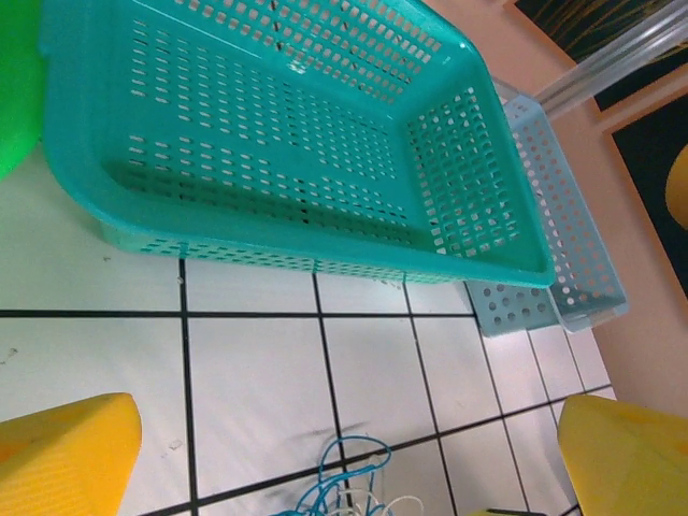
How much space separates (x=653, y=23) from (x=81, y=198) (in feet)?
2.639

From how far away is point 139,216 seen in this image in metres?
0.141

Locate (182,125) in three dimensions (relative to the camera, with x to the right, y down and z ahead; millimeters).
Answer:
(-110, -93, 291)

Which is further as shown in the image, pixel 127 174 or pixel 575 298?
pixel 575 298

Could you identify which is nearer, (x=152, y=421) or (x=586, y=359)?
(x=152, y=421)

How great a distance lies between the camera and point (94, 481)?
0.079 m

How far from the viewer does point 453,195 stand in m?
0.411

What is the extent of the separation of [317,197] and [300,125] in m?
0.069

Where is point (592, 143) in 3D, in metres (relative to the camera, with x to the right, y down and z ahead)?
(0.420, -0.196, 0.705)

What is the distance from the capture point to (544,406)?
46.0cm

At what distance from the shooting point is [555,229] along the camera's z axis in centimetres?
56.1

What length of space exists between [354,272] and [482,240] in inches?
5.69

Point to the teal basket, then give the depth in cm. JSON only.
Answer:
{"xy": [269, 242], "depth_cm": 17.2}

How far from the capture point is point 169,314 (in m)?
0.243

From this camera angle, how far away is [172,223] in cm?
14.8

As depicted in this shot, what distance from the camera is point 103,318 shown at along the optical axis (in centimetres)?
22.0

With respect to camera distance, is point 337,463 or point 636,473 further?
point 337,463

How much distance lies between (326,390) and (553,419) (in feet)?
1.010
